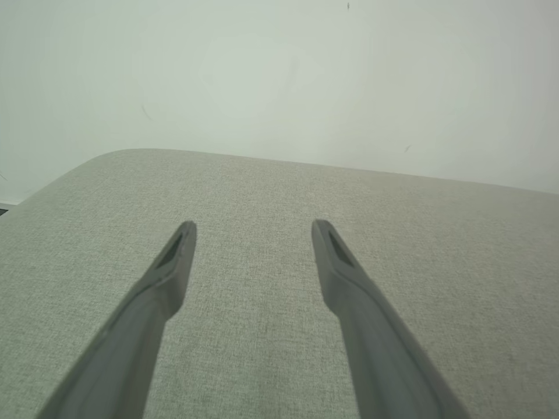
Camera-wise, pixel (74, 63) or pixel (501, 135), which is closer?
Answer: Pixel (74, 63)
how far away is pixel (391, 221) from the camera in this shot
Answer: ~32.8 cm
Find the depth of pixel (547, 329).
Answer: ~22.6 cm
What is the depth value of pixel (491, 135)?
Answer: ~63.3 cm
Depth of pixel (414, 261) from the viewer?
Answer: ~27.3 cm
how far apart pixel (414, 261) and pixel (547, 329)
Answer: ~10.6 cm
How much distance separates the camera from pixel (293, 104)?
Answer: ~60.4 cm
